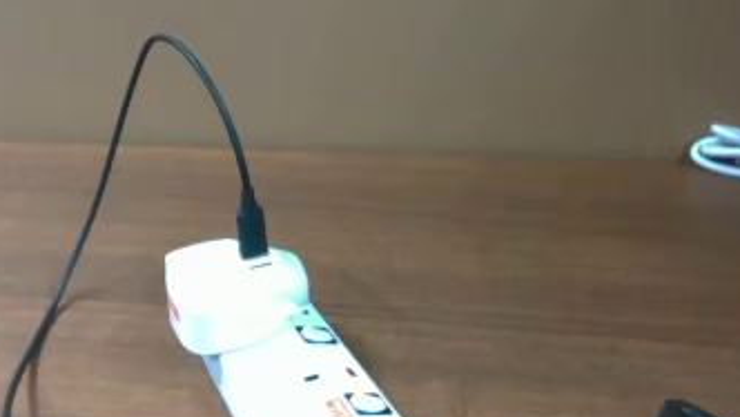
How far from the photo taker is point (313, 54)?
61.3cm

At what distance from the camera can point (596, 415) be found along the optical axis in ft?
1.222

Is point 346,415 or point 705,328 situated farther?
point 705,328

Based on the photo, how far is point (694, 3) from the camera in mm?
606

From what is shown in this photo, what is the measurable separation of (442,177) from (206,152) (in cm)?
20.5

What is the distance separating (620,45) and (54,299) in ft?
1.591

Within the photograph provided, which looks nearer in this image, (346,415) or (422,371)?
(346,415)

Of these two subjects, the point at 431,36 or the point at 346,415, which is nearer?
the point at 346,415

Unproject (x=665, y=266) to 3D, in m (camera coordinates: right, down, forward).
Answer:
(0.194, 0.037, 0.502)

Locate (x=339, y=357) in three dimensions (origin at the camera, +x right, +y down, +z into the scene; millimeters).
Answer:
(-16, 73, 363)

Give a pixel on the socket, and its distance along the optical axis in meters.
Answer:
[308, 406], 0.327 meters

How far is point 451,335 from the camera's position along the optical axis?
16.54 inches

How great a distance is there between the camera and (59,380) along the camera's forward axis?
36.5 cm

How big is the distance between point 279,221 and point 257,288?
175 millimetres

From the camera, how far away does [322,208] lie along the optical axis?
549 millimetres

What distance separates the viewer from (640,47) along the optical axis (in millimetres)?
622

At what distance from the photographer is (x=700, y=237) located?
53.9 cm

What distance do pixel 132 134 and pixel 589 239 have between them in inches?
15.63
